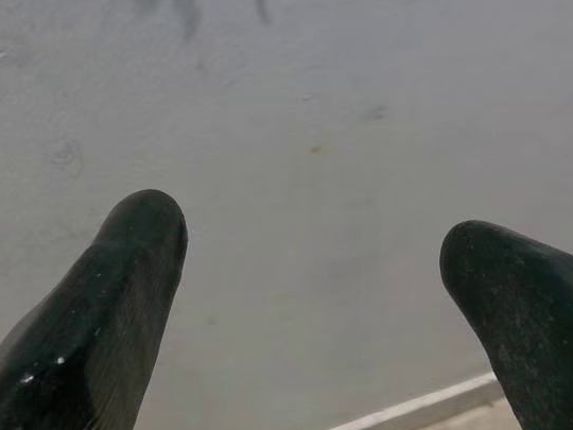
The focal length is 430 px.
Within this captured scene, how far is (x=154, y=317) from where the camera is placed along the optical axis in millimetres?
82

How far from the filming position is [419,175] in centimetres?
48.4

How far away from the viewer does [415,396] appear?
0.787m

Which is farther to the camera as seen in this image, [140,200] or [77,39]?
[77,39]

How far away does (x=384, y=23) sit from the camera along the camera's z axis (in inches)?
14.74

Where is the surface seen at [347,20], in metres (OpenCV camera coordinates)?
(0.052, -0.165, 0.363)

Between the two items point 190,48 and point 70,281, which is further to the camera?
point 190,48

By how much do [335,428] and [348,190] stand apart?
0.503m

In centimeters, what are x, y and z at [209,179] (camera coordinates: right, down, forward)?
(-7.2, -3.3, 41.1)

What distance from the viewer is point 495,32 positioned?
41.1 cm

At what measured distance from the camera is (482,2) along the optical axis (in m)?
0.389

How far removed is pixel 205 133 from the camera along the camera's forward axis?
0.384 m

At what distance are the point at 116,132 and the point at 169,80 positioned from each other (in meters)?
0.063

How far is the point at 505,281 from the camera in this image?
8.1 centimetres

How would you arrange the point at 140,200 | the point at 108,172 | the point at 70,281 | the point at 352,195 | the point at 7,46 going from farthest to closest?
1. the point at 352,195
2. the point at 108,172
3. the point at 7,46
4. the point at 140,200
5. the point at 70,281

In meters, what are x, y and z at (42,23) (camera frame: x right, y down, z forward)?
(-0.172, -0.135, 0.305)

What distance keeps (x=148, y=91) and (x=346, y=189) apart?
8.78 inches

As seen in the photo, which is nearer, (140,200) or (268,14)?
(140,200)

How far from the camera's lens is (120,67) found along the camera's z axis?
1.096ft

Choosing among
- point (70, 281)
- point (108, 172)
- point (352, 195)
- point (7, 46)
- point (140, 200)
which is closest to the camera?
point (70, 281)

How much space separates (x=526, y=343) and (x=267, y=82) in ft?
1.098

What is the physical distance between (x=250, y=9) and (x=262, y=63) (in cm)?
4.4

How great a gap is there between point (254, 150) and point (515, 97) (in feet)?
0.955
